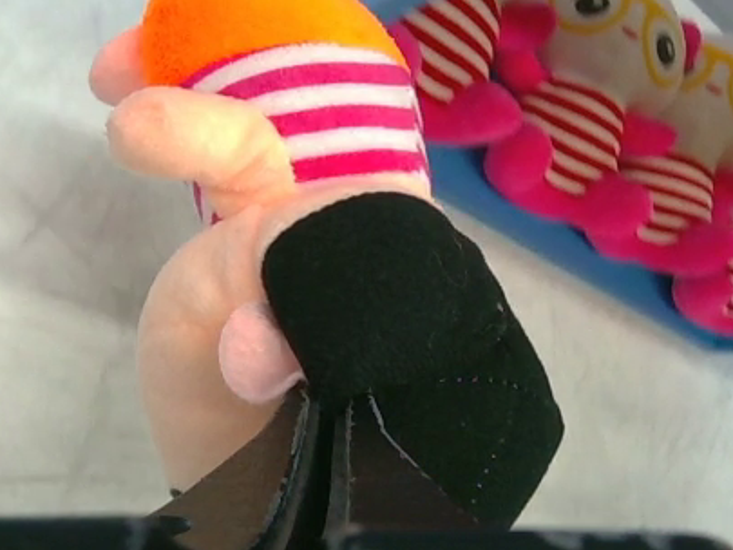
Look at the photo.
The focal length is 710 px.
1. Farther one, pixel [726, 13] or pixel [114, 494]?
Pixel [726, 13].
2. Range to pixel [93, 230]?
About 14 inches.
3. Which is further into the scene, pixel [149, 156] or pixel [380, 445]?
Pixel [149, 156].
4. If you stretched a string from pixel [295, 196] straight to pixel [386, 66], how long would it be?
About 2 inches.
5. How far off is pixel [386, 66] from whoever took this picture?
About 7 inches.
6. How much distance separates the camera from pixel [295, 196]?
About 6 inches.
